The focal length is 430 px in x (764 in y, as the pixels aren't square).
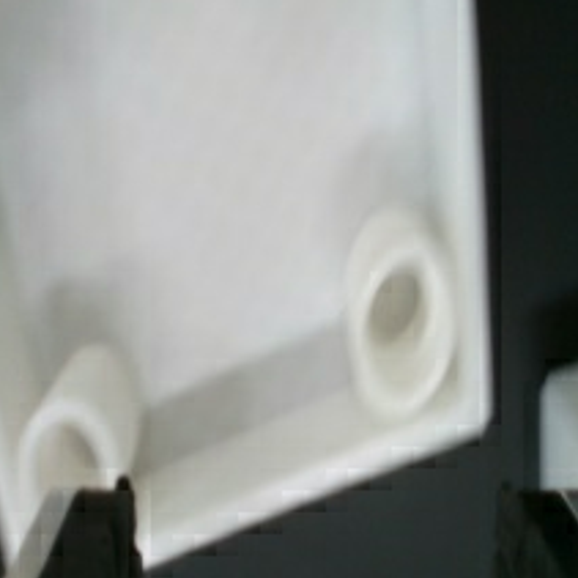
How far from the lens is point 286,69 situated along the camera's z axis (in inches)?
5.93

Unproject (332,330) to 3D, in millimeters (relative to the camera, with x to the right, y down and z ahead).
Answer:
(17, 9, 168)

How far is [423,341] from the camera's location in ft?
0.518

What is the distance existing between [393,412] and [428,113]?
61 mm

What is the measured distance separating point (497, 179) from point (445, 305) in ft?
0.116

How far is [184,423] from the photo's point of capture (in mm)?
173

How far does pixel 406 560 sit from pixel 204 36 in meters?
0.148

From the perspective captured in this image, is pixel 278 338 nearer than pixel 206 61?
No

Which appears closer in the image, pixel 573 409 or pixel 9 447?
pixel 9 447

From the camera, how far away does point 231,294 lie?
165mm

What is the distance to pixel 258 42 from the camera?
149mm

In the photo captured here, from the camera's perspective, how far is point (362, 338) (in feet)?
0.512

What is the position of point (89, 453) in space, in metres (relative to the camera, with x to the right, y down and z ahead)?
(-0.077, 0.035, 0.166)

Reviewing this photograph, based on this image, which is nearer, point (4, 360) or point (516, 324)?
point (4, 360)

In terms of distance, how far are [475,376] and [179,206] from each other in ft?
0.369

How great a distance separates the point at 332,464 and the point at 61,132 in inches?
4.46

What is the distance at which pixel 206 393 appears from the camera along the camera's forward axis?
0.172m

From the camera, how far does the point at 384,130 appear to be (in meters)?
0.156

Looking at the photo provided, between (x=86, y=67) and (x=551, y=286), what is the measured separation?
0.178m

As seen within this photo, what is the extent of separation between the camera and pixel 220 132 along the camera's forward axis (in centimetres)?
15.4

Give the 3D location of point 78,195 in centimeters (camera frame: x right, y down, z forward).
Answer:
(-7.6, -1.9, 15.5)
